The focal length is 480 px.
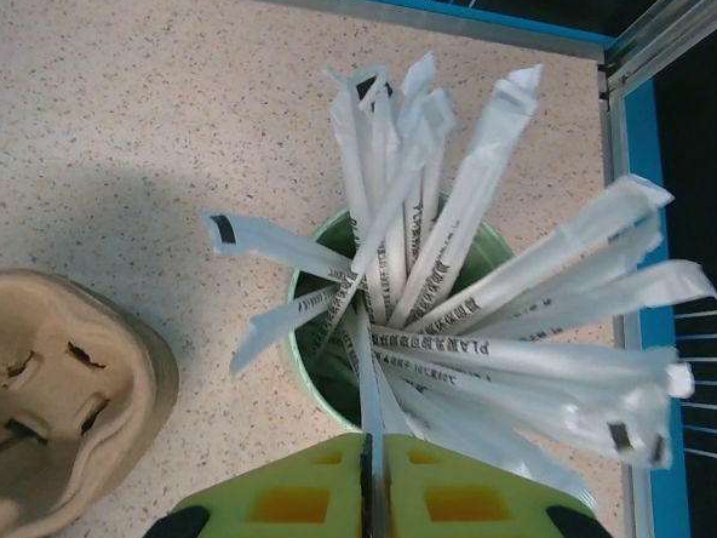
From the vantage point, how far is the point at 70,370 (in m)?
0.25

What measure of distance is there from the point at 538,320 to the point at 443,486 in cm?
13.0

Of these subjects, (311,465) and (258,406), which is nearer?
(311,465)

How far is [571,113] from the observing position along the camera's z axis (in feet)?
1.36

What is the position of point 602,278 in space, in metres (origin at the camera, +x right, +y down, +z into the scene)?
(0.087, 0.003, 0.166)

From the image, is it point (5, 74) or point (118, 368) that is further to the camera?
point (5, 74)

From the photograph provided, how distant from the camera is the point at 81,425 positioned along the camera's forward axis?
245 mm

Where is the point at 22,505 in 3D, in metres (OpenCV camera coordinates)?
(-0.150, 0.106, 0.211)

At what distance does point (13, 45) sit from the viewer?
0.34m

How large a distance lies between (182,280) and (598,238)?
10.33 inches

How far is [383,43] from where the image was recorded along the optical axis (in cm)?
39.2

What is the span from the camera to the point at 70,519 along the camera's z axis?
8.06 inches

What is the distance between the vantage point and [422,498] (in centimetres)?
6.5

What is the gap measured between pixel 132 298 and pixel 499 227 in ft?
0.91

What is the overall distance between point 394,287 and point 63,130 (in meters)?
0.27

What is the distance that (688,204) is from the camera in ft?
1.31

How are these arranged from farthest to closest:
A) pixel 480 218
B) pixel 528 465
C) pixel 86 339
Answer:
pixel 86 339
pixel 480 218
pixel 528 465

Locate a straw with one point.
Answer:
[370, 383]
